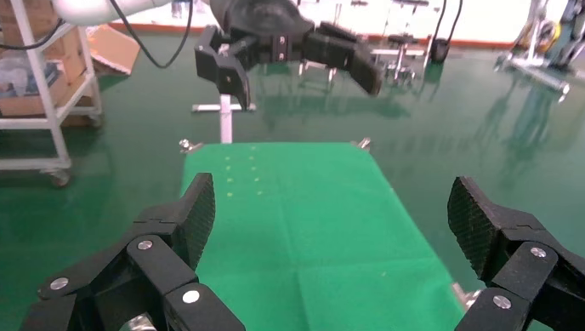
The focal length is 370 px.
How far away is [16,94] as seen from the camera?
1.72m

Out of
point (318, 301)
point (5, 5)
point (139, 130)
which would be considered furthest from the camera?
point (139, 130)

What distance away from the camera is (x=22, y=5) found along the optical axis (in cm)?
159.1

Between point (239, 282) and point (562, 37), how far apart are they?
4.69 meters

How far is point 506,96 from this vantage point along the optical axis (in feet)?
11.38

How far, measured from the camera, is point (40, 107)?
5.800ft

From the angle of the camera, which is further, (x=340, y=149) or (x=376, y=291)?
(x=340, y=149)

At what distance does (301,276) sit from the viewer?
0.83 m

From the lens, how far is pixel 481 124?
2.98 meters

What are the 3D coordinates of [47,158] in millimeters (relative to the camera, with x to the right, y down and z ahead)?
(-1276, -36, 1985)

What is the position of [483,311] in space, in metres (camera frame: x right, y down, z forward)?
(0.041, 0.031, 0.078)

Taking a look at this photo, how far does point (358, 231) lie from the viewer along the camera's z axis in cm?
94.7

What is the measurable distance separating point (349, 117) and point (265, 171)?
1976mm

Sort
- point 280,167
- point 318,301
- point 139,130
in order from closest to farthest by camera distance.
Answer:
1. point 318,301
2. point 280,167
3. point 139,130

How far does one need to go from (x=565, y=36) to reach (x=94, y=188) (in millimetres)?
4707

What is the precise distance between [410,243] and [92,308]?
89.5cm

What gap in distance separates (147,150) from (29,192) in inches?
24.50

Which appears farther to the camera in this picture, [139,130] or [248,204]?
[139,130]

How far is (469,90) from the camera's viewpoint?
3592 millimetres

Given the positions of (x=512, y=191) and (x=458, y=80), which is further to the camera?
(x=458, y=80)

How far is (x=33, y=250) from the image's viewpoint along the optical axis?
1594mm

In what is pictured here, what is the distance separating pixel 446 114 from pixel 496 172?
866 mm

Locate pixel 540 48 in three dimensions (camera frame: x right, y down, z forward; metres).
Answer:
(2.865, -1.348, 4.109)
